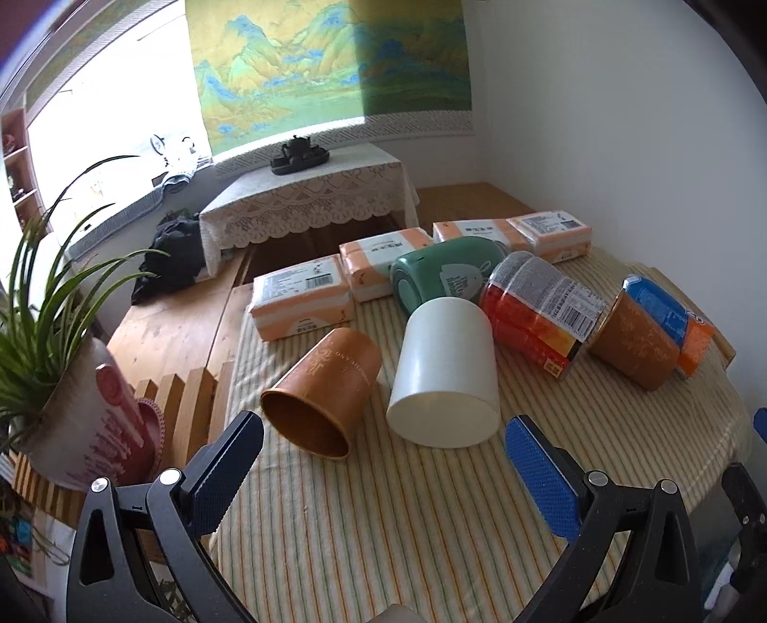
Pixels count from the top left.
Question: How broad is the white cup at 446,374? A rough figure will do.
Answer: About 0.07 metres.

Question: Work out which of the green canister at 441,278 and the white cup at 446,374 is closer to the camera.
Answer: The white cup.

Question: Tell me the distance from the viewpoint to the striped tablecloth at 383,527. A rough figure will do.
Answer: About 0.17 metres.

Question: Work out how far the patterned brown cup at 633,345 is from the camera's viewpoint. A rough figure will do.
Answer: About 0.19 metres.

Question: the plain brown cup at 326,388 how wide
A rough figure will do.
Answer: About 0.06 metres.

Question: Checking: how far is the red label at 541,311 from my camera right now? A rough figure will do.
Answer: About 0.21 metres.

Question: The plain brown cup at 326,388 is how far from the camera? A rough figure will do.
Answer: About 0.18 metres.

